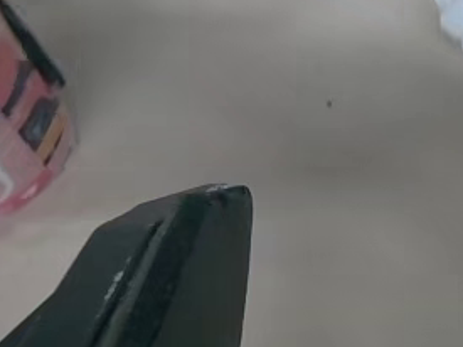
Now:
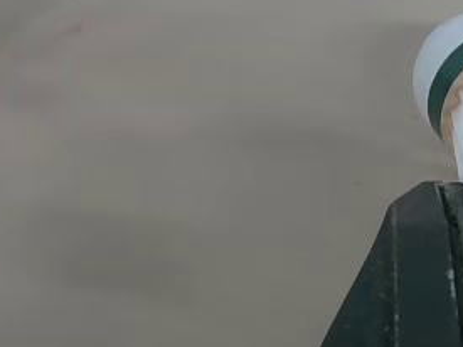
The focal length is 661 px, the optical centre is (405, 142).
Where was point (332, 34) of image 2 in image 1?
out of view
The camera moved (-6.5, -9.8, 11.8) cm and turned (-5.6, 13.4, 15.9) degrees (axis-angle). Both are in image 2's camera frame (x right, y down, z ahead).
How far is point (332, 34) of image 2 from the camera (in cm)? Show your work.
Match in image 1: out of view, so can't triangulate
Estimated depth ≈ 15.8 cm
